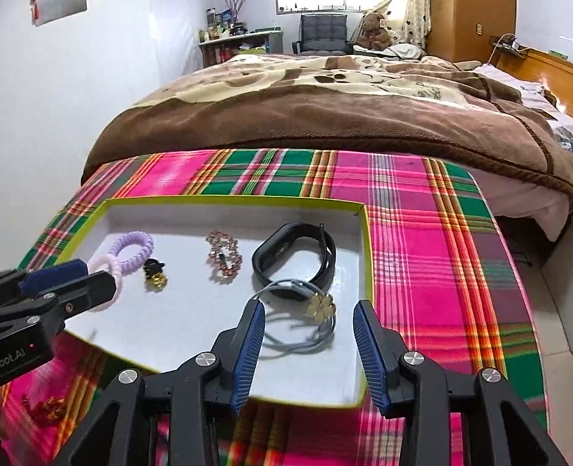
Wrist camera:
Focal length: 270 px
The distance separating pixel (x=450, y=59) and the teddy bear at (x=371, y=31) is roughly 864 mm.
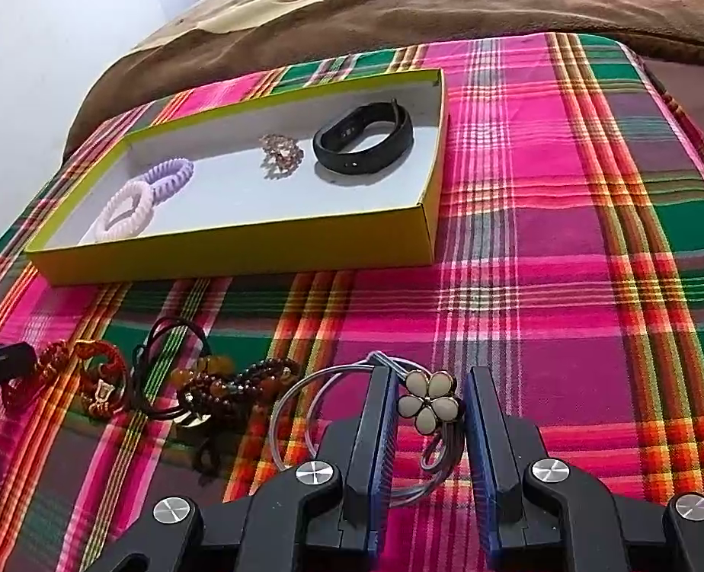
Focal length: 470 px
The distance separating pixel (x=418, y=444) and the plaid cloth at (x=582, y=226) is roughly 122 mm.
